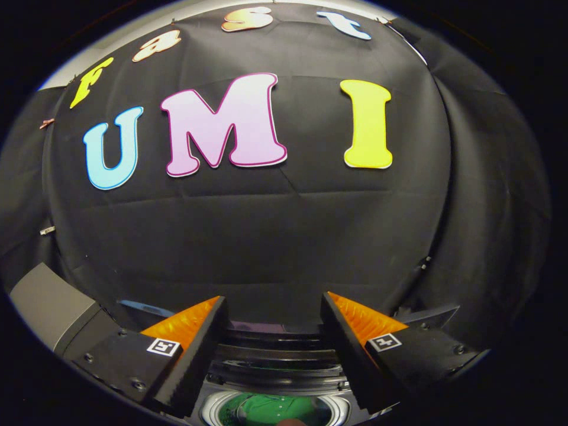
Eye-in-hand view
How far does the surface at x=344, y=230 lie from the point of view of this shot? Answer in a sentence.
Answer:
From the lens, the surface at x=344, y=230 is about 0.600m away.
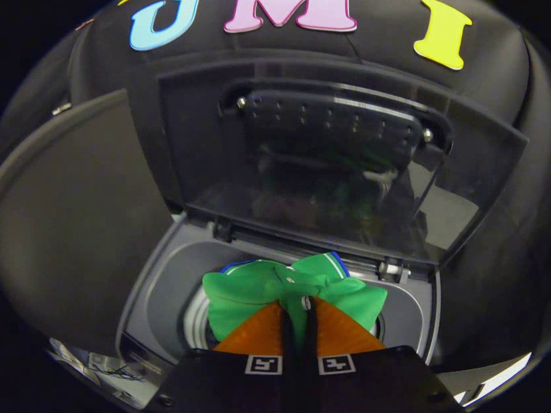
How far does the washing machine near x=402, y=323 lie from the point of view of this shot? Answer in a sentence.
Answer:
From the lens, the washing machine near x=402, y=323 is about 0.210m away.
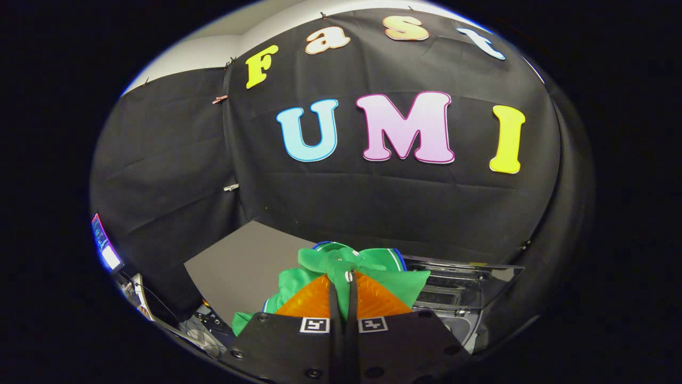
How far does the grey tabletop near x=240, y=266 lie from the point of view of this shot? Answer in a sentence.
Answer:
From the lens, the grey tabletop near x=240, y=266 is about 0.375m away.
